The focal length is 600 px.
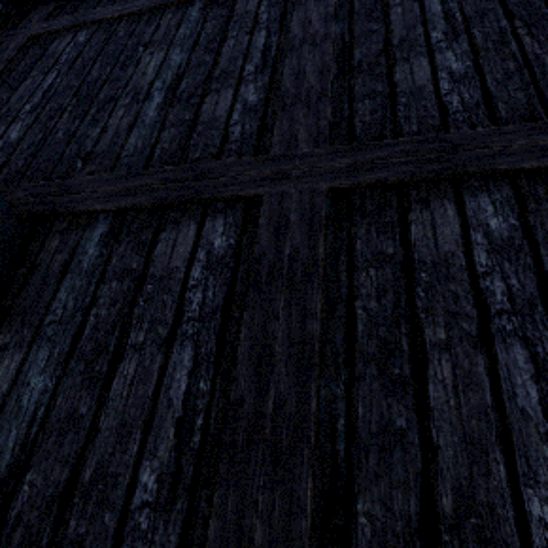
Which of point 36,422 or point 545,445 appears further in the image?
point 36,422

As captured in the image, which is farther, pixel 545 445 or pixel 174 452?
pixel 174 452

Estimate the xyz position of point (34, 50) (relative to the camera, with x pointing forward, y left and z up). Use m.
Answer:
(5.39, 2.31, 2.16)

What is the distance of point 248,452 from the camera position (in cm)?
210

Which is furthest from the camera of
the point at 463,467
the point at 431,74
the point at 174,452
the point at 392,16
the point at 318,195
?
the point at 392,16

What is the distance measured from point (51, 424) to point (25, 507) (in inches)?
13.2

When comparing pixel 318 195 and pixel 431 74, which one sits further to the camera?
pixel 431 74

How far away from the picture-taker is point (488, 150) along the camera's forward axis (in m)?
3.01

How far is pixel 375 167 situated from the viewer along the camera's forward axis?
10.1 ft

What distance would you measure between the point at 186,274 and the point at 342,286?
72 centimetres

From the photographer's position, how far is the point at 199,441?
2.20m

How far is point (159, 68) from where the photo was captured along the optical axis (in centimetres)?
449

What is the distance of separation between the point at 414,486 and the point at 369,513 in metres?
0.16

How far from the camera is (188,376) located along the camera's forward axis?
240 centimetres

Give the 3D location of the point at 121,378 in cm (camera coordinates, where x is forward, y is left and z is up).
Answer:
(244, 64, -43)

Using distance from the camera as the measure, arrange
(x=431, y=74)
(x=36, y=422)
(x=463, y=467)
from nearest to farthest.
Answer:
(x=463, y=467) → (x=36, y=422) → (x=431, y=74)

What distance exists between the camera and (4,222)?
9.79 ft

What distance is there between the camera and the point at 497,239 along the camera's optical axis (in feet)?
8.71

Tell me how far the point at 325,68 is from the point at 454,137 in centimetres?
111

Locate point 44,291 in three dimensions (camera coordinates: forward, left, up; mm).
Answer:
(2896, 1164, -91)

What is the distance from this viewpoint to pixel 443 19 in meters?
4.09

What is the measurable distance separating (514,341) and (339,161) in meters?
1.27

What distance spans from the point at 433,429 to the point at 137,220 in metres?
1.81
